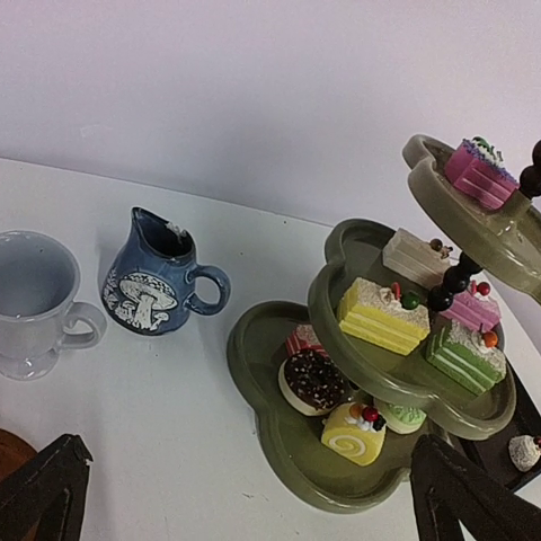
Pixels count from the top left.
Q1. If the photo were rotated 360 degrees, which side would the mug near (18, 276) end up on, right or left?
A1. Left

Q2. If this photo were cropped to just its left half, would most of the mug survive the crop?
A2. Yes

